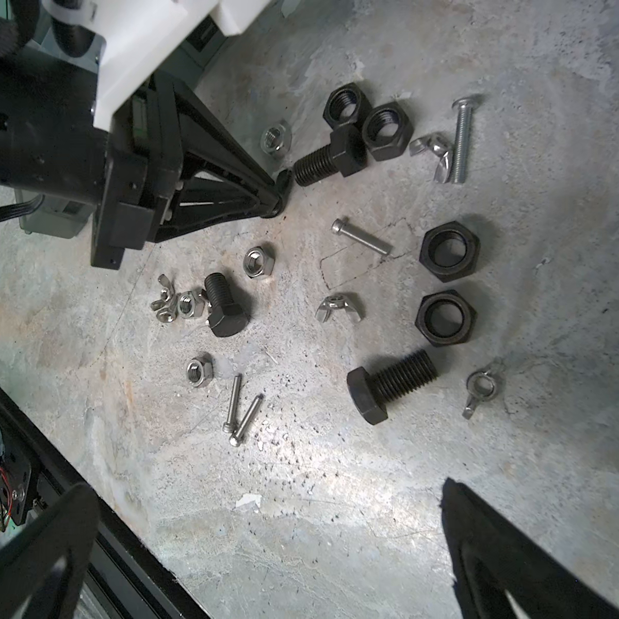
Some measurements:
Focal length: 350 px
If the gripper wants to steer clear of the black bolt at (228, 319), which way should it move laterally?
right
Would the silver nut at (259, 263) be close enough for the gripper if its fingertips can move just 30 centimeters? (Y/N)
Y
